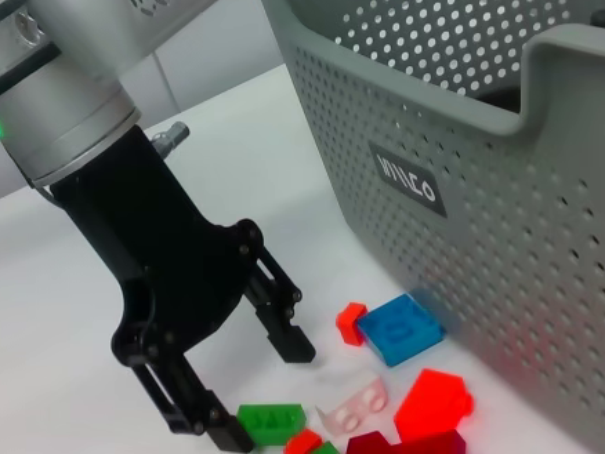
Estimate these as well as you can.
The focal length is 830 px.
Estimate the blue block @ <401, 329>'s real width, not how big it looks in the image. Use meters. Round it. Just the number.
0.03
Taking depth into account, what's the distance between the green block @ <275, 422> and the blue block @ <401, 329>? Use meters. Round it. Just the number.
0.08
